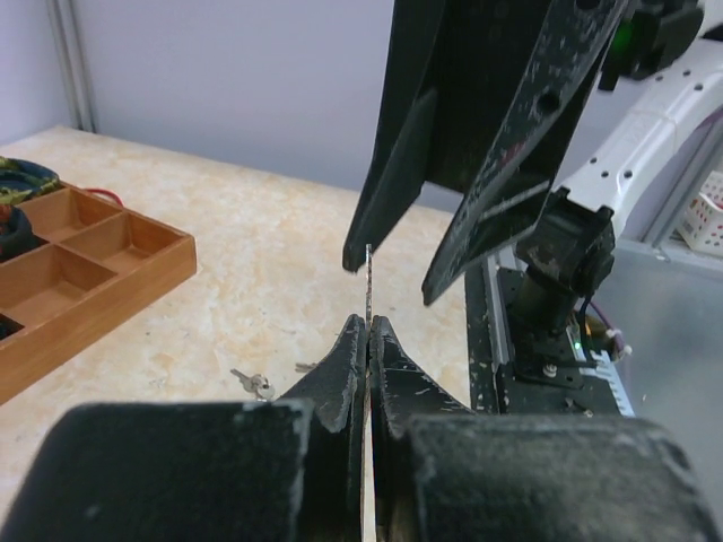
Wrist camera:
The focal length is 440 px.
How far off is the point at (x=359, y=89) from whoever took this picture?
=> The camera is 68 cm from the point at (x=359, y=89).
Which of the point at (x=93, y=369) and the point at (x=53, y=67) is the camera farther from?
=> That would be the point at (x=53, y=67).
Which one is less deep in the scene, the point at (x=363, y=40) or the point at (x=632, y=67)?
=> the point at (x=632, y=67)
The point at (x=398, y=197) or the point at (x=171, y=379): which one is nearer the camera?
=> It looks like the point at (x=398, y=197) is nearer.
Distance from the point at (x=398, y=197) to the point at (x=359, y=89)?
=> That's roughly 56 cm.
